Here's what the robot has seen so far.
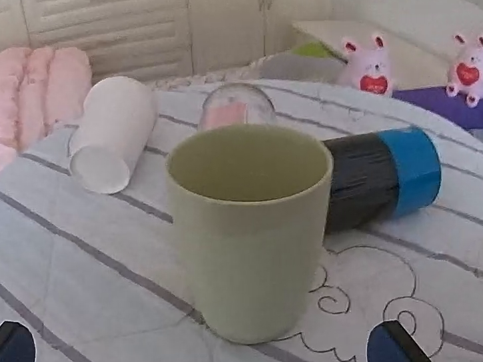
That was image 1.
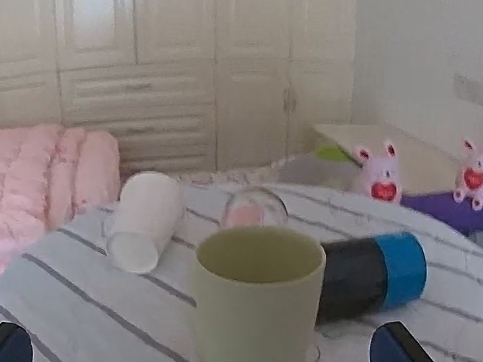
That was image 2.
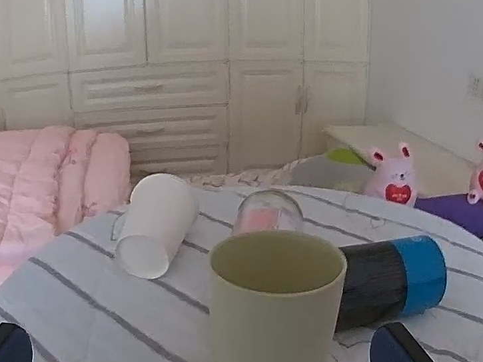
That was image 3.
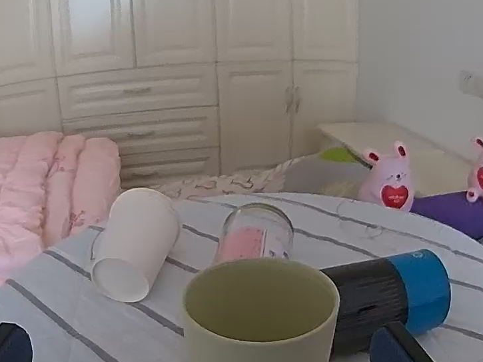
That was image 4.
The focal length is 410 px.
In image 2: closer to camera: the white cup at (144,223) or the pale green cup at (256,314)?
pale green cup
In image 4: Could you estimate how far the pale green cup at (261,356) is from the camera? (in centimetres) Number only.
16.5
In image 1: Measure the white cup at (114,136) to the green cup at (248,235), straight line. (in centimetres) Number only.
19.1
